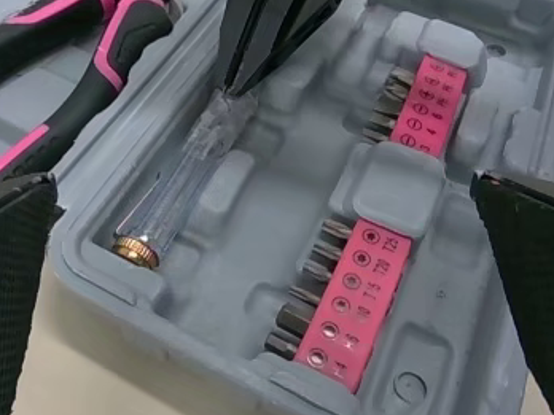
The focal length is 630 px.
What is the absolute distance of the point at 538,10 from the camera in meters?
0.244

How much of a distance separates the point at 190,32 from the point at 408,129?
0.262ft

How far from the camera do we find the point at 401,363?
0.169 meters

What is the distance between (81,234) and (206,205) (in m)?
0.036

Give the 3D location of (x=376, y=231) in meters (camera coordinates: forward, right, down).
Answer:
(0.174, 0.027, 0.006)

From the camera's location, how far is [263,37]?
0.181 m

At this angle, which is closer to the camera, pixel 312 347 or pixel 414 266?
pixel 312 347

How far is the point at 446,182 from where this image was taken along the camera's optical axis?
20.0 centimetres

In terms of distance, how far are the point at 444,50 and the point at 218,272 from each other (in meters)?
0.115

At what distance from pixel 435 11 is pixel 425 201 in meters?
0.110

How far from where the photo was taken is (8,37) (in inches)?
7.64

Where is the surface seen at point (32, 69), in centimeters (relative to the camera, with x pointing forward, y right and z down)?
(20.1, -8.3, -4.7)

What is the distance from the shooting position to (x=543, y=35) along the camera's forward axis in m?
0.244

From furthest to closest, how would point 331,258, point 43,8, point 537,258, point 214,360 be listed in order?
point 43,8, point 331,258, point 214,360, point 537,258

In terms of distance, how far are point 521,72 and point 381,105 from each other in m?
0.063

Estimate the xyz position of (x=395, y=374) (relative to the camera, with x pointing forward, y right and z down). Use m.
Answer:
(0.167, 0.030, 0.042)

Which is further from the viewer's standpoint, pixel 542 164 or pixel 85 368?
pixel 542 164

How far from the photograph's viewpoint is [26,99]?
7.67 inches

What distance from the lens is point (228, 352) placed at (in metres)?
0.161

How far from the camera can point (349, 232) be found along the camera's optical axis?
0.176 m

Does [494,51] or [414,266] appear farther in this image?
[494,51]

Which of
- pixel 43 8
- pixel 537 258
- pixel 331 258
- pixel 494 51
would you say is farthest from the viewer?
pixel 494 51

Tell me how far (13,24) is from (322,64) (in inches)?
4.16
